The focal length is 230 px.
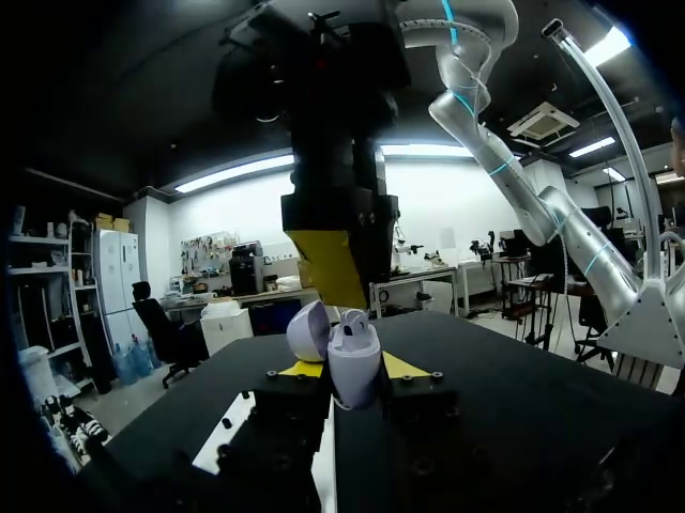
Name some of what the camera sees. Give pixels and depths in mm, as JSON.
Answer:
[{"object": "earbud case", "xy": [353, 366], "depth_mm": 86}]

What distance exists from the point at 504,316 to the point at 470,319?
0.49m

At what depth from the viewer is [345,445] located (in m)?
0.19

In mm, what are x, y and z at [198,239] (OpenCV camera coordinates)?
(-2542, -469, 2925)

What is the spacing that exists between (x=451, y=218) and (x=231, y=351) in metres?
3.45

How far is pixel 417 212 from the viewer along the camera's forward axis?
324.8 centimetres

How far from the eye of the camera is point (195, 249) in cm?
291.5

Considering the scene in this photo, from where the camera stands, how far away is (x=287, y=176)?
3117 millimetres

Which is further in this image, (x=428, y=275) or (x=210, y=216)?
(x=210, y=216)

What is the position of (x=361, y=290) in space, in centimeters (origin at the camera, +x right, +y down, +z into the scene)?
(0.1, 0.8, 8.4)

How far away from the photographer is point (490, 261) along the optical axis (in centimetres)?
263.2

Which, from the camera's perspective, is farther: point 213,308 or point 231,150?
point 231,150

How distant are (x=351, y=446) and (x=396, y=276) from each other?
219.4cm

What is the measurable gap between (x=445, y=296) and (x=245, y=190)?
333.2 cm

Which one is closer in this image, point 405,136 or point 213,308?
point 213,308

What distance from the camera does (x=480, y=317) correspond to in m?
2.70

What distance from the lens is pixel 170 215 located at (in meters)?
2.90

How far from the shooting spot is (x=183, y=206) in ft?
9.61
